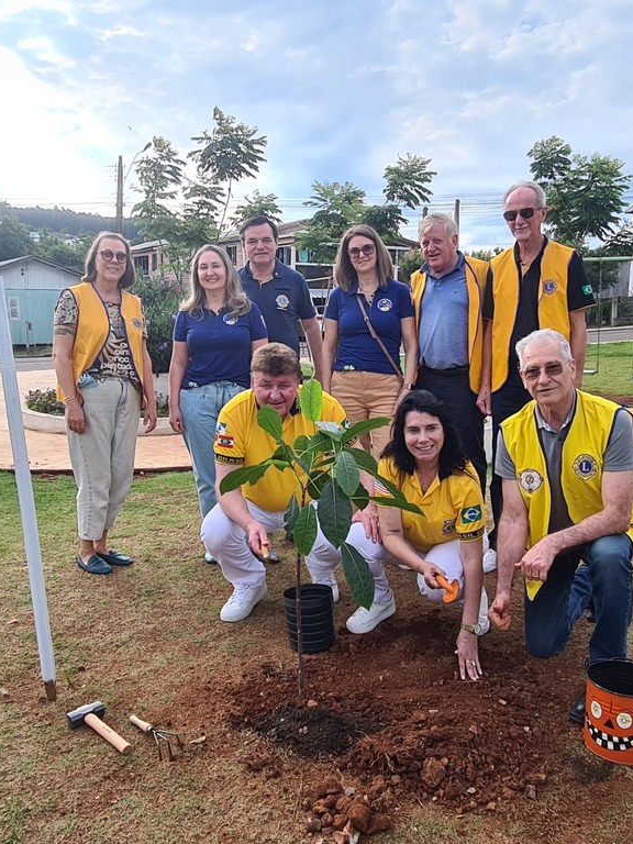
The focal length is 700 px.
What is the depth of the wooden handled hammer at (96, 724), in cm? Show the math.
Edges: (66, 713), (132, 747)
True span parallel to the image plane ≈ 24.3 cm
Apparent span = sqrt((132 - 66)^2 + (747 - 713)^2) = 74 px
Distance = focal length * true span / apparent span = 700 * 24.3 / 74 = 229.9 cm
